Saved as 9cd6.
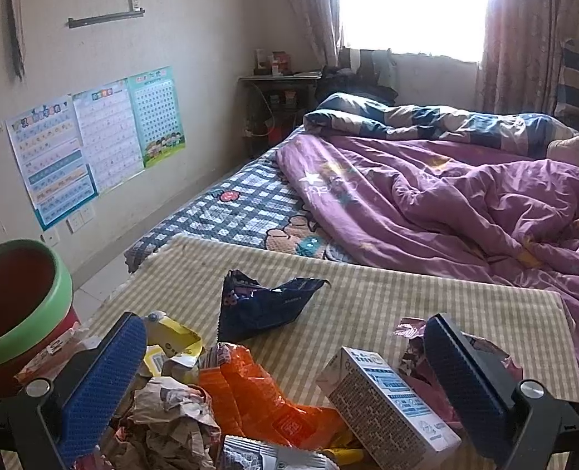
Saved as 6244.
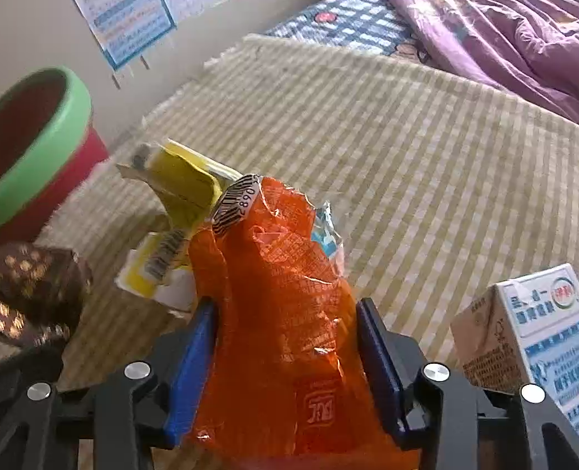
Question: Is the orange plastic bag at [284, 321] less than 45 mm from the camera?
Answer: no

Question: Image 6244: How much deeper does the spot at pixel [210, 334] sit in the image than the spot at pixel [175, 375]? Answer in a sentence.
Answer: The depth offset of the spot at pixel [210, 334] relative to the spot at pixel [175, 375] is 26 mm.

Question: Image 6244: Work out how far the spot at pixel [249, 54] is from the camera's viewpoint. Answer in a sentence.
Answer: The z-distance from the camera to the spot at pixel [249, 54] is 293 mm.

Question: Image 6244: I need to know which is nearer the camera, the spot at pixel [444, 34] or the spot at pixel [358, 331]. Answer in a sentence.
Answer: Out of the spot at pixel [444, 34] and the spot at pixel [358, 331], closest to the camera is the spot at pixel [358, 331].

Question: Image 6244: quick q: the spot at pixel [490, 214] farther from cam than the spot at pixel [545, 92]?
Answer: no

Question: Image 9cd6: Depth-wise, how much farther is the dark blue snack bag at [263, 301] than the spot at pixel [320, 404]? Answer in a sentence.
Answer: Taking the spot at pixel [320, 404] as the reference, the dark blue snack bag at [263, 301] is farther away by 66 mm.

